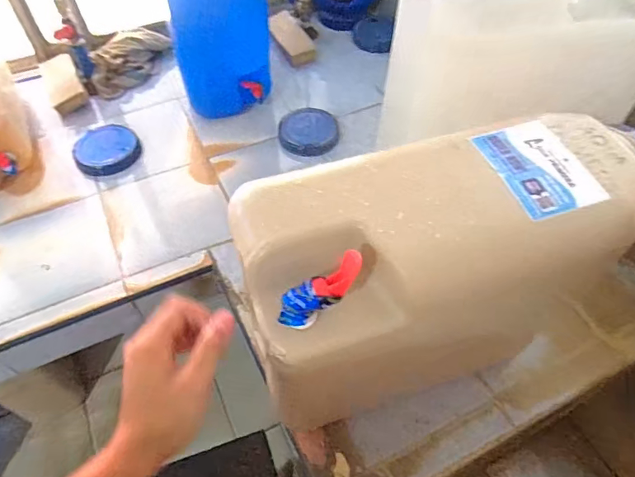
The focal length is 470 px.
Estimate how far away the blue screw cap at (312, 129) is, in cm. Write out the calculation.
Opposite edges: (277, 132), (340, 132)
Physical span ≈ 12.3 cm
Span in pixels = 340 − 277 = 63 px
Depth = focal length × physical span ÷ span in pixels = 470 × 12.3 ÷ 63 = 91.8 cm
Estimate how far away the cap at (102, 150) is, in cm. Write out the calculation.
Opposite edges: (72, 150), (142, 150)
Physical span ≈ 13.3 cm
Span in pixels = 142 − 72 = 70 px
Depth = focal length × physical span ÷ span in pixels = 470 × 13.3 ÷ 70 = 89.3 cm
